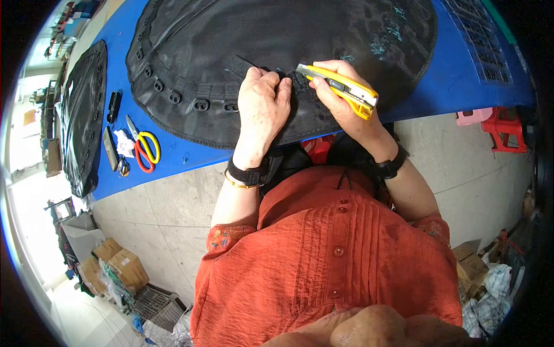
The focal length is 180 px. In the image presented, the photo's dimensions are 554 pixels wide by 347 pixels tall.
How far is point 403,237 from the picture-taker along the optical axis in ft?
0.552

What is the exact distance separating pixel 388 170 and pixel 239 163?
0.248m

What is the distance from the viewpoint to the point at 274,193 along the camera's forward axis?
0.434 metres

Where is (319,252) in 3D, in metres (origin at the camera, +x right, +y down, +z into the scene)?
(0.056, 0.103, 0.199)

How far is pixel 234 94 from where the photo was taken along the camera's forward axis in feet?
1.021

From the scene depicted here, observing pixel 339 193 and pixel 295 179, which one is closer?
pixel 339 193

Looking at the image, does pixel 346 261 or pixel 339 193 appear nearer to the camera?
pixel 346 261

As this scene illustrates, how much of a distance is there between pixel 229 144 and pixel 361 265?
301 millimetres

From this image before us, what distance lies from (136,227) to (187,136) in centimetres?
232.4

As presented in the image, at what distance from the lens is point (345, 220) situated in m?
0.217

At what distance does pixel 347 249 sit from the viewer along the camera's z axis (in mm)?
197

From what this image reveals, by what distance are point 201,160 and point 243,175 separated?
15.2 cm

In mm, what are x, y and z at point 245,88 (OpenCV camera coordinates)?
(-47, -128, 258)

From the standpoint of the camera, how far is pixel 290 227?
22.6cm

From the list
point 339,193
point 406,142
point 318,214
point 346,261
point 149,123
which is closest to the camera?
point 346,261

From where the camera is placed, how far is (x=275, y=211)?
378 mm

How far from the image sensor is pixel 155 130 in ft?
1.198

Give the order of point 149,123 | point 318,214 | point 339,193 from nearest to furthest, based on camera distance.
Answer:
point 318,214, point 339,193, point 149,123

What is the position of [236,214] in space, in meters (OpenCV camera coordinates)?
(-0.072, 0.083, 0.315)

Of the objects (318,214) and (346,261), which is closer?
(346,261)

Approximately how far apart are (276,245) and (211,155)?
24.2cm

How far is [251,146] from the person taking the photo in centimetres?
25.9

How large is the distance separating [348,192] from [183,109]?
15.13 inches
